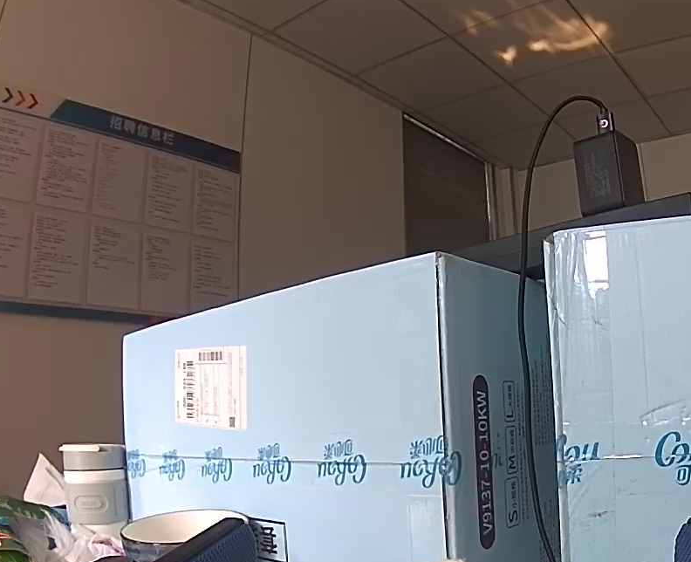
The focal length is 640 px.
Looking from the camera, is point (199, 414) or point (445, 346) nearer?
point (445, 346)

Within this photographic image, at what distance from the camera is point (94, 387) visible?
2.026 m

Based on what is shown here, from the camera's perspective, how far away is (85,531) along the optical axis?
0.624m

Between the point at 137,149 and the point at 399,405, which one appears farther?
the point at 137,149

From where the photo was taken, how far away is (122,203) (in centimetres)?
222.5

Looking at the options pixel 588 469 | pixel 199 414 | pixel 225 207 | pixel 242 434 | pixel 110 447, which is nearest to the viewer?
pixel 588 469

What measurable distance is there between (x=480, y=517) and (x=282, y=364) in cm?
19.5

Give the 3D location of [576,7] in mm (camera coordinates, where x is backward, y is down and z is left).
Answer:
(-2540, -1219, -941)

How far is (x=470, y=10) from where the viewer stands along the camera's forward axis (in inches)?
103.54

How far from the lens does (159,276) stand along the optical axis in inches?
90.32

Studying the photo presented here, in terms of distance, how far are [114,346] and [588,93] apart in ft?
8.737

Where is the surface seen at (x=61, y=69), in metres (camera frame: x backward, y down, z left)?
(-2.082, -0.763, 1.023)

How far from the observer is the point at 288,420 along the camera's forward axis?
495mm

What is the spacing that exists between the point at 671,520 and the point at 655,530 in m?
0.010

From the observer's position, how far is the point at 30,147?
6.467ft

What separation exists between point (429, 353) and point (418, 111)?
3.351 meters

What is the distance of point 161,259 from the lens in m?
2.315

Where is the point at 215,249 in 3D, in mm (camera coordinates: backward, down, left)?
(-2515, -130, 509)

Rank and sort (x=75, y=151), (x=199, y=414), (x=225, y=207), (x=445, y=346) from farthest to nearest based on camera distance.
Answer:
1. (x=225, y=207)
2. (x=75, y=151)
3. (x=199, y=414)
4. (x=445, y=346)

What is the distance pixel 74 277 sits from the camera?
204.4cm

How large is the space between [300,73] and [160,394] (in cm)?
260.5

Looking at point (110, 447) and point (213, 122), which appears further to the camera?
point (213, 122)

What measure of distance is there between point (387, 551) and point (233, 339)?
23.4cm
